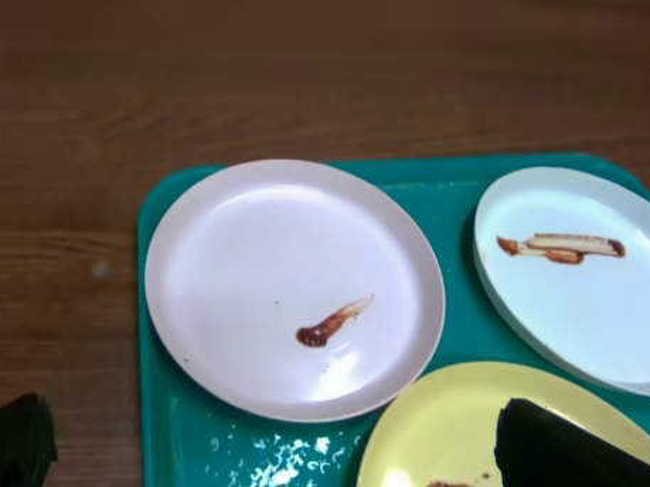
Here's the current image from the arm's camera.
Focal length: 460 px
Taken left-right from the claw, the turquoise tray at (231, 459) is located 2.2 centimeters to the left.
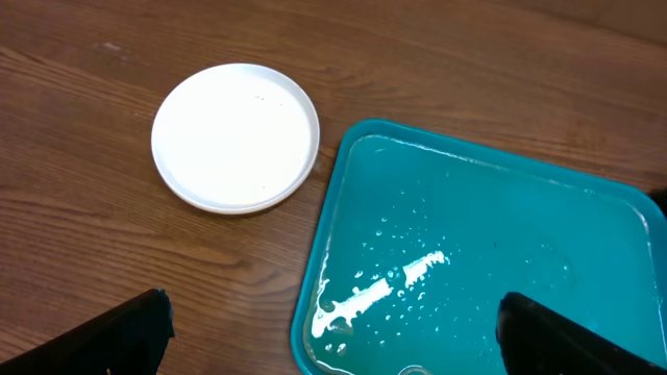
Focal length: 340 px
Taken left-right from the claw, the turquoise tray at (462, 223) is located 14.9 centimeters to the right.
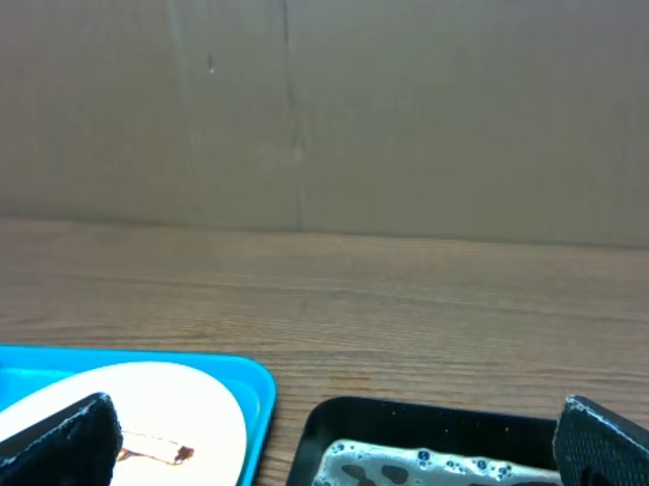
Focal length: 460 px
Taken left-right from the claw, the turquoise tray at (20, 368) is located 27.5 centimeters to the left.
